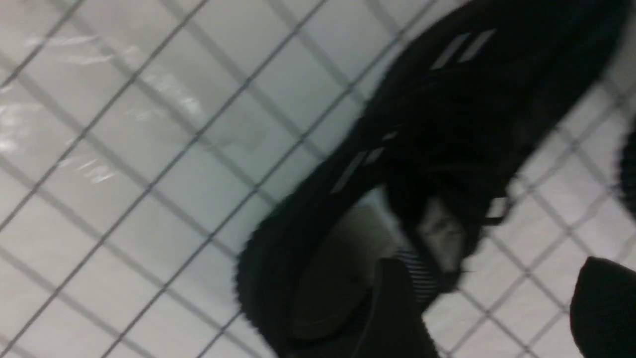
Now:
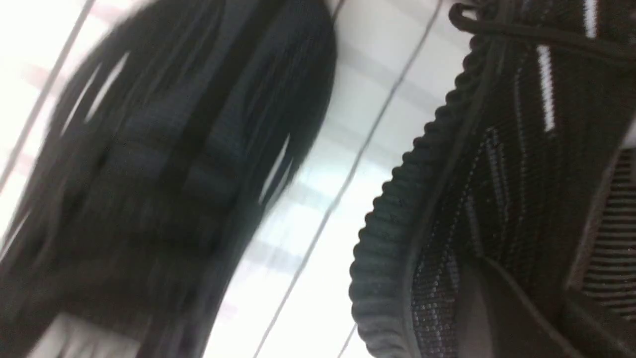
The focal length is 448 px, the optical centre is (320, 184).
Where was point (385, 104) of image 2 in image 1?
[595, 124]
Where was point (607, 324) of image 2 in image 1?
on the gripper
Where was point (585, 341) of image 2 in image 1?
on the gripper
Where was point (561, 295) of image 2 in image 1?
on the gripper
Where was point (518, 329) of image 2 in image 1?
on the gripper
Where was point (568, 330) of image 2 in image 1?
on the gripper
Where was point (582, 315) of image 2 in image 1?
on the gripper
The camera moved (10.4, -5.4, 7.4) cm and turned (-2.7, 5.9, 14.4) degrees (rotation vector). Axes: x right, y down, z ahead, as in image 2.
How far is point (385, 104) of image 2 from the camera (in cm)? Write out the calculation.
In image 1: (595, 124)
Lens distortion: small
With the camera's turn undone = (595, 124) rotated by (2.7, -5.9, -14.4) degrees = (513, 48)
Parallax in x = 513 - 385 = 128 px
Pixels from centre = 513 - 320 = 193 px
Depth = (focal length · move right - pixels from centre · move ahead) / parallax = (448 · 10.4 - 193 · 7.4) / 128 = (4659.2 - 1428.2) / 128 = 3231 / 128 = 25.2 cm
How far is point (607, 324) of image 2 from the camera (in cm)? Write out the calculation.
In image 1: it moves with the camera, so can't triangulate
Estimated depth ≈ 8.3 cm
